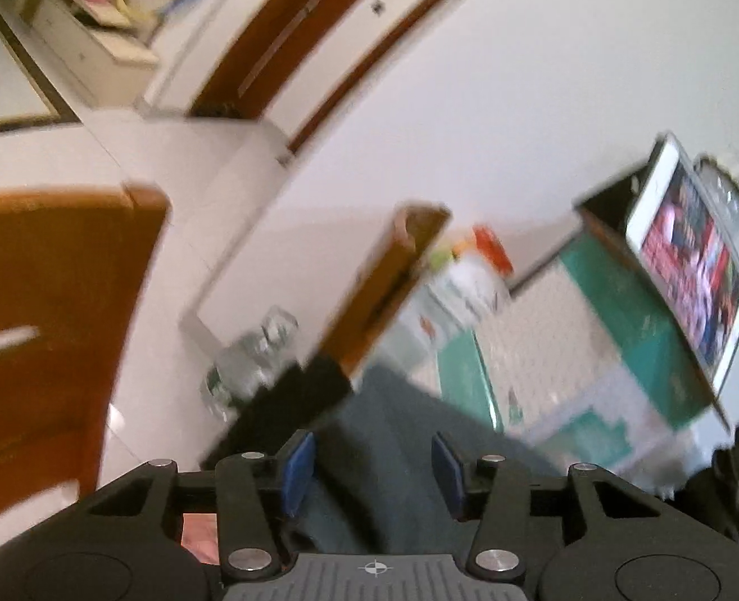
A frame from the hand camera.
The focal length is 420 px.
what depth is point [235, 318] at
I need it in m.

1.242 meters

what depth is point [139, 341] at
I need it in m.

1.168 meters

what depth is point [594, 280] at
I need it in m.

0.278 meters

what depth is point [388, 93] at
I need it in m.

0.865 meters

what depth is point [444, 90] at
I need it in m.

0.828 meters

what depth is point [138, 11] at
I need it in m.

1.749 meters

